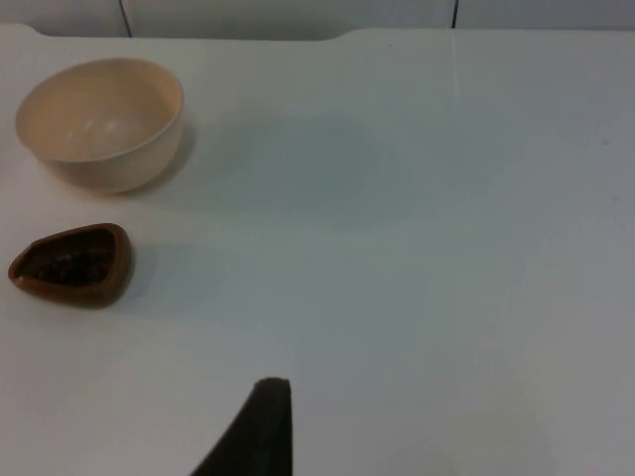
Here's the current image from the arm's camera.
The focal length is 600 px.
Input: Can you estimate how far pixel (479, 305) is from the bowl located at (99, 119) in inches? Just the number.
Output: 15.4
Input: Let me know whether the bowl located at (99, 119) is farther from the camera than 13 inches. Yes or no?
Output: yes
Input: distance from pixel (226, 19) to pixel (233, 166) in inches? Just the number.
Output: 9.9
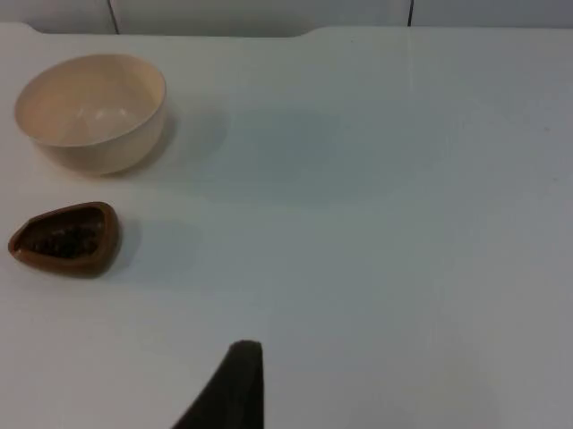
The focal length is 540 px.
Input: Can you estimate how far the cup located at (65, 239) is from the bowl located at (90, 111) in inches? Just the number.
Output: 6.5
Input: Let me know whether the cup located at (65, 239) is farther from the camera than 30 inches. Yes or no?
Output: no
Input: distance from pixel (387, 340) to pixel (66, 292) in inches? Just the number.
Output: 10.6
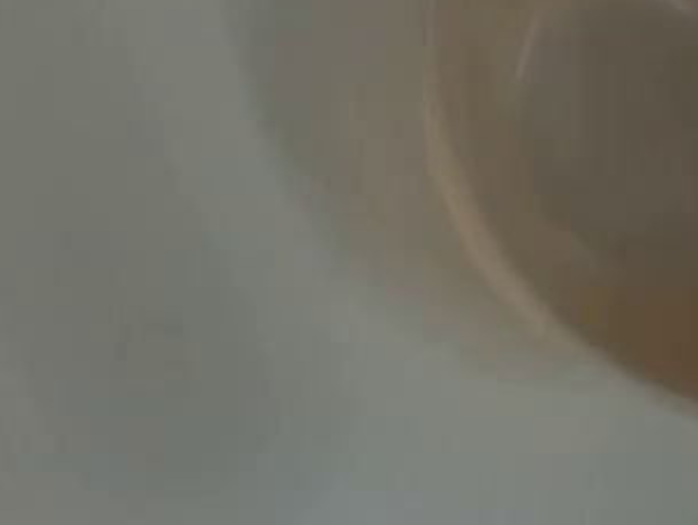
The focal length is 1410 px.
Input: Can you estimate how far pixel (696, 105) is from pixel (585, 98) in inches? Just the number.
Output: 1.1
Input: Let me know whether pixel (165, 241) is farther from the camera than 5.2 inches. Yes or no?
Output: yes
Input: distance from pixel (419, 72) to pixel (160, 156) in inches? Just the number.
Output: 2.5
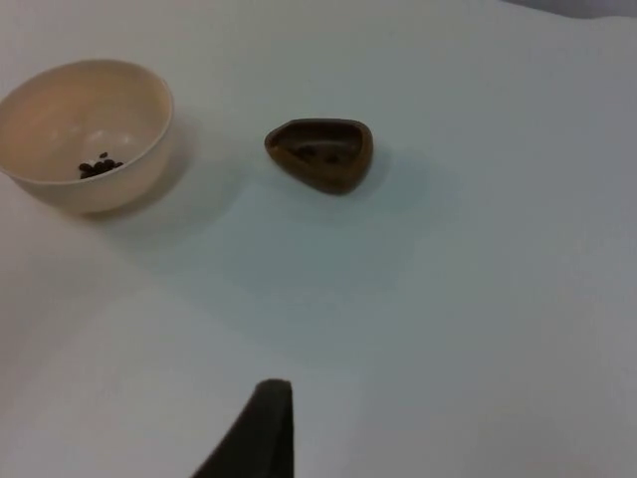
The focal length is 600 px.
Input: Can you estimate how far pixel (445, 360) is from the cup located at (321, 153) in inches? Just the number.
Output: 8.2
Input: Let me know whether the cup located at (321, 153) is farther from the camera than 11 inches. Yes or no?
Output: yes
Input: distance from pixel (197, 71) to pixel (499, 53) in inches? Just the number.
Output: 11.8
